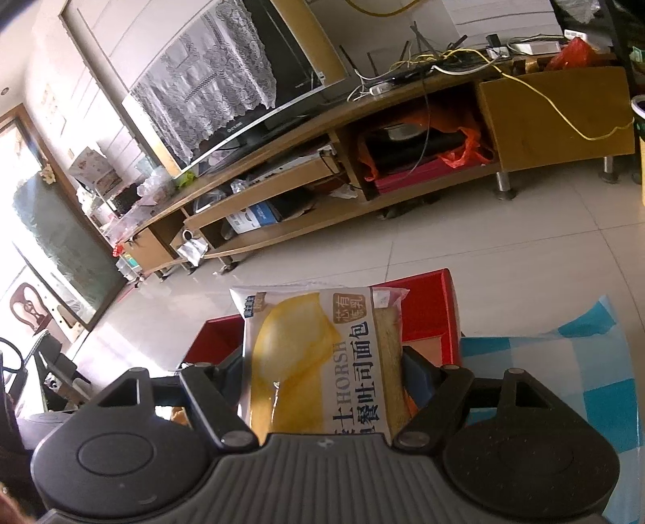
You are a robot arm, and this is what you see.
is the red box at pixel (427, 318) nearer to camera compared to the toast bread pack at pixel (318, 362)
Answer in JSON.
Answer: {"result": false}
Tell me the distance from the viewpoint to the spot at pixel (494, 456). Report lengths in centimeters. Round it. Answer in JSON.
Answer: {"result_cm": 5}
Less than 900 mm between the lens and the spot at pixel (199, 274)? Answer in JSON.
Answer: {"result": false}
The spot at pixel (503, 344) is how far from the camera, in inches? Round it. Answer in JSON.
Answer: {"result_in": 9}
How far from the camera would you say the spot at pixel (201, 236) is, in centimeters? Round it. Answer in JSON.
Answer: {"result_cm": 117}
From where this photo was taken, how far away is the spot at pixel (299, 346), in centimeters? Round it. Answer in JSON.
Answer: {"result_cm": 11}
